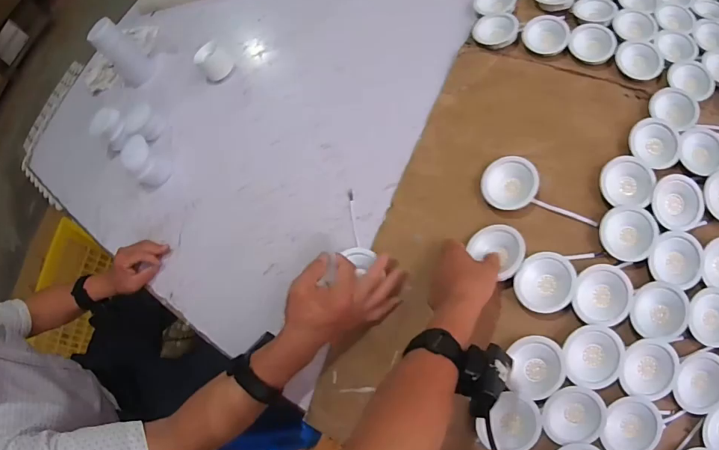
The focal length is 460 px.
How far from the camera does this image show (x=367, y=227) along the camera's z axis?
0.629m

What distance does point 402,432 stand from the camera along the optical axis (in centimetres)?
29.2

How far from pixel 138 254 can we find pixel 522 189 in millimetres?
600

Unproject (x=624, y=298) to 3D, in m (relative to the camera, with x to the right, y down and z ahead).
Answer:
(0.302, 0.082, 0.460)

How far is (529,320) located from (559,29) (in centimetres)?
44.4

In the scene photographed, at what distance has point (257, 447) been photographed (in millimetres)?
974

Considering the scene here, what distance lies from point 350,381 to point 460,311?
211 mm

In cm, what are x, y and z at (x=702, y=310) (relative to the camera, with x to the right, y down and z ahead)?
(40.2, 9.7, 42.6)

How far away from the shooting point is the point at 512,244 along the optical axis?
533 millimetres

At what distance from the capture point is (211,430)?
47.8cm

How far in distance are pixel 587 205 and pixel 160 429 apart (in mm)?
605

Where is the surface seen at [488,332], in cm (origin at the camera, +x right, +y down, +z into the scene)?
(15.1, 12.6, 51.6)

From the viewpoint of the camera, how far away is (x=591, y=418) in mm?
423

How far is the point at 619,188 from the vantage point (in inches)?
20.05

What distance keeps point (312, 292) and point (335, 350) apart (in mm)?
117

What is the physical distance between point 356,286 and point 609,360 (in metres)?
0.302

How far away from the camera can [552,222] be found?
21.31 inches

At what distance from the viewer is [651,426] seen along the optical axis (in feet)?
1.289
